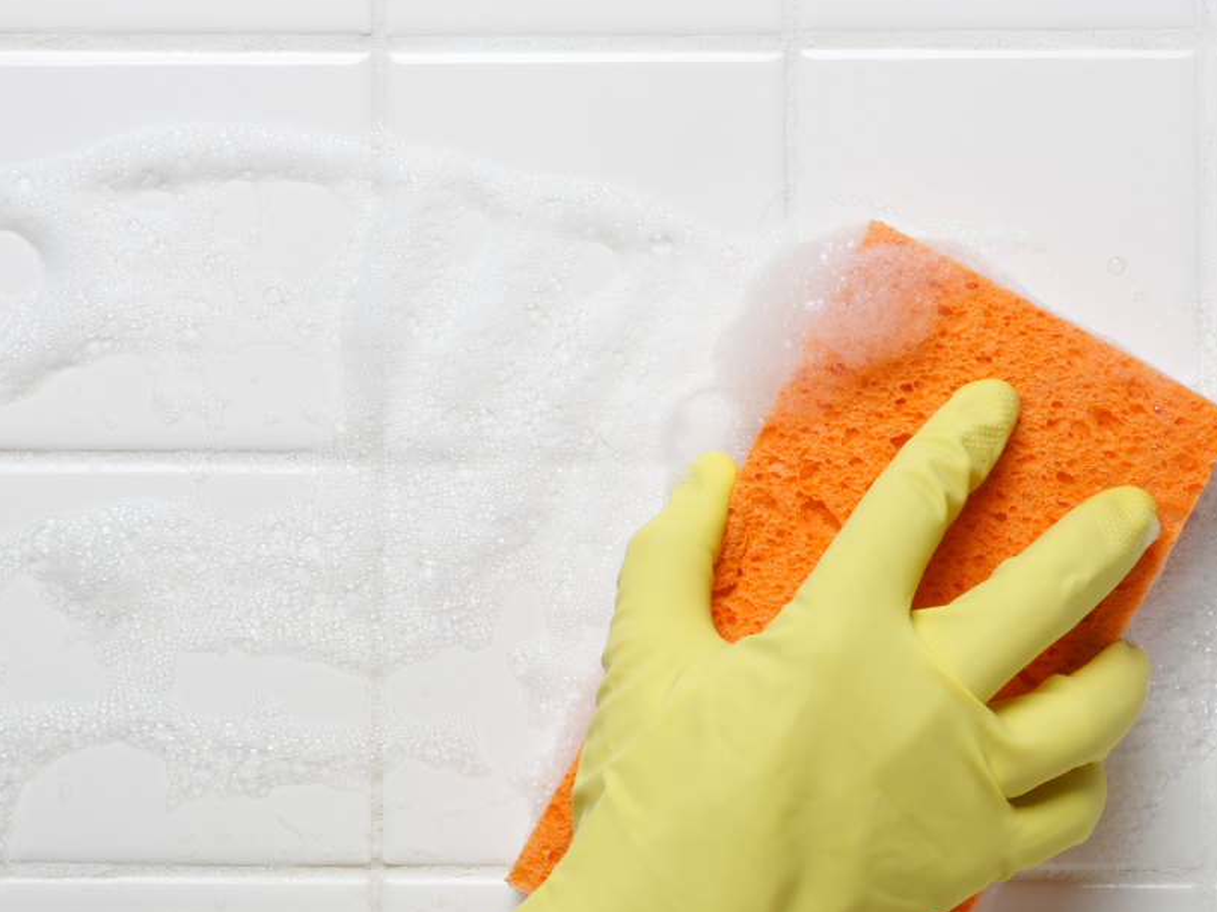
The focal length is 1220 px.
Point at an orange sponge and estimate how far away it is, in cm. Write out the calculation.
Position in the image: (1029, 490)
Endpoints: (528, 891), (1044, 315)
Size in pixels = sqrt((1044 - 528)^2 + (891 - 315)^2) = 773 px
True size: about 18.8 cm
Depth = focal length * true size / size in pixels = 1220 * 18.8 / 773 = 29.7 cm
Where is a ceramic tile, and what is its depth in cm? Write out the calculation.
Position in the image: (1024, 175)
Endpoints: (800, 91), (1195, 235)
Size in pixels = sqrt((1195 - 800)^2 + (235 - 91)^2) = 420 px
True size: about 11.4 cm
Depth = focal length * true size / size in pixels = 1220 * 11.4 / 420 = 33.1 cm
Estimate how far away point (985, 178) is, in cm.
33.2
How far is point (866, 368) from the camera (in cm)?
30.0
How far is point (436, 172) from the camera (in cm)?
33.9
